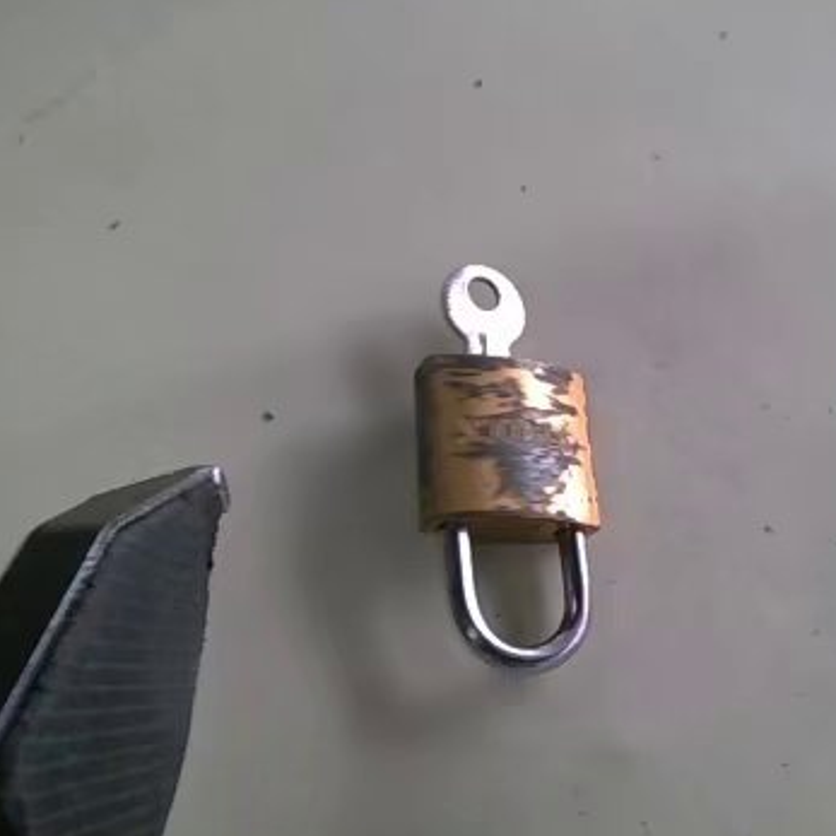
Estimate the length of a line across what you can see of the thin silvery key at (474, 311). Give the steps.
True span ≈ 1.2 cm
Opposite edges: (444, 311), (524, 311)
Span in pixels = 524 − 444 = 80 px
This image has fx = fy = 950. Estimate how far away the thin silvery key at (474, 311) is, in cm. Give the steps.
Depth = focal length × true span ÷ span in pixels = 950 × 1.2 ÷ 80 = 14.2 cm
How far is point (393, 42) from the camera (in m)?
0.16
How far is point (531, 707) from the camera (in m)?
0.12
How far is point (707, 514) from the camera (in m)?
0.13
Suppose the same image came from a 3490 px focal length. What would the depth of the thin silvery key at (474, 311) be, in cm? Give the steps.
Depth = focal length × true span ÷ span in pixels = 3490 × 1.2 ÷ 80 = 52.4 cm
